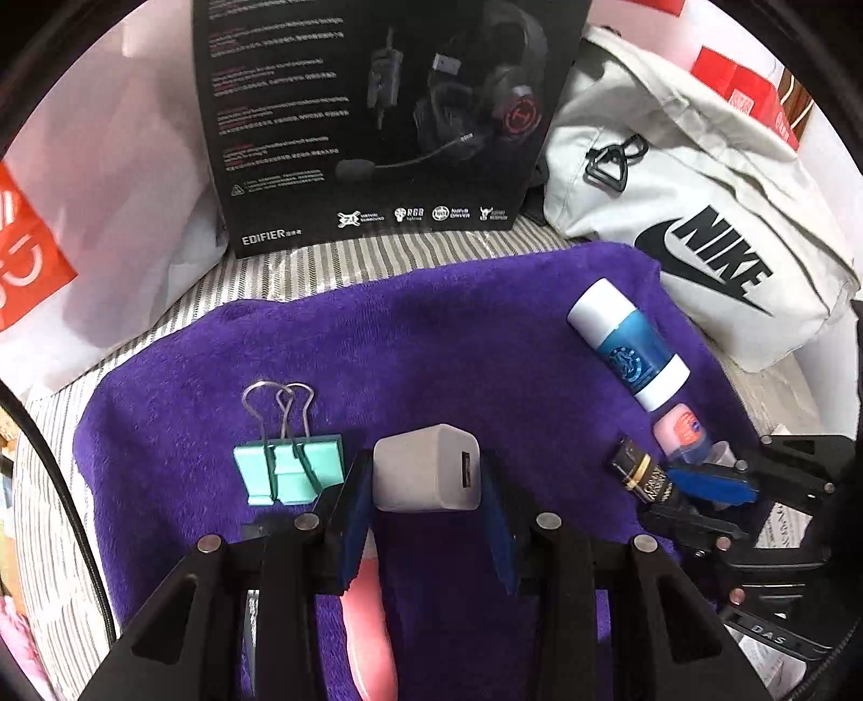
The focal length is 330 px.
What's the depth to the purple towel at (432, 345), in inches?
Its depth is about 6.5 inches.
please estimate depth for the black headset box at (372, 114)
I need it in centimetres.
The depth is 13.5 centimetres.
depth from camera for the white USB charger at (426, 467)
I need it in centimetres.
Its depth is about 9.8 centimetres.
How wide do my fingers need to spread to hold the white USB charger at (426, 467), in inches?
Somewhere near 1.4 inches.
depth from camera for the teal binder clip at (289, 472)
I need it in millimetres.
About 113 millimetres from the camera.
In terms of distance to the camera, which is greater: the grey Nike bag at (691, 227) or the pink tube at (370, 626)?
The grey Nike bag is farther.
